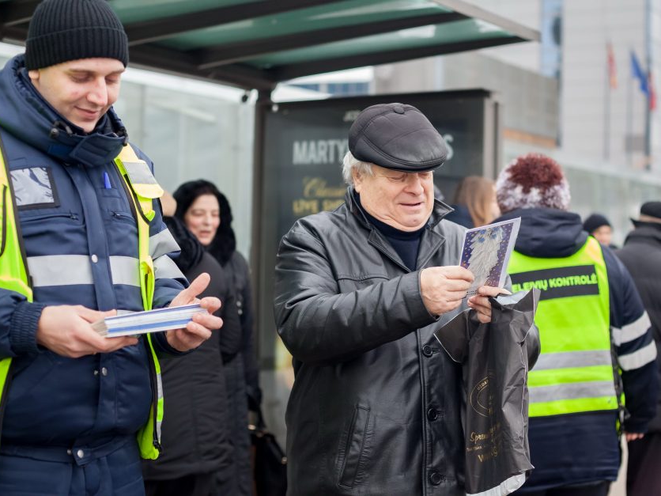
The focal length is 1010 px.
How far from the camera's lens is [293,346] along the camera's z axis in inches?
111

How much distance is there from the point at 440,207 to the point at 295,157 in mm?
3631

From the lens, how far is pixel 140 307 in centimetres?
258

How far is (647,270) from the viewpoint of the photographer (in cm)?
586

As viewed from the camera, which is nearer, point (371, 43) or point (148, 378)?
point (148, 378)

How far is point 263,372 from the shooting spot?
22.3 ft

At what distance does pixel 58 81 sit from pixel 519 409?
153 centimetres

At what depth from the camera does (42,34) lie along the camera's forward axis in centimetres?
245

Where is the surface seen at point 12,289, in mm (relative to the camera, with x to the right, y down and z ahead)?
(-719, 95, 2277)

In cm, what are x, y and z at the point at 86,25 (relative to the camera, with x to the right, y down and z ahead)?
(-59, -54, 245)

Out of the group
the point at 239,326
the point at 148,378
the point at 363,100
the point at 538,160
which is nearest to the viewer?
the point at 148,378

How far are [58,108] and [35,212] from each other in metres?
0.27

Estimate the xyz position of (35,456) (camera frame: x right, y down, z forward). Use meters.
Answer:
(-0.70, 0.49, 2.38)

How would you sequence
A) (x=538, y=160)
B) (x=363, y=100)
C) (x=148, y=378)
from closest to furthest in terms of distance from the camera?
1. (x=148, y=378)
2. (x=538, y=160)
3. (x=363, y=100)

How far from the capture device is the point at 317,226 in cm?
302

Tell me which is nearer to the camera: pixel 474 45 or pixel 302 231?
pixel 302 231

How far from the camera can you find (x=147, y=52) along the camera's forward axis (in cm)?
581

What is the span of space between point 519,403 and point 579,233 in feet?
4.70

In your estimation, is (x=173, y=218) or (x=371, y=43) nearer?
(x=173, y=218)

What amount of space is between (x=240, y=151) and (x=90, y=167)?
4.45 meters

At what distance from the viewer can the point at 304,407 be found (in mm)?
2968

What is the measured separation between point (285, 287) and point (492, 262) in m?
0.63

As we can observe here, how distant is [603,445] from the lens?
13.2 ft
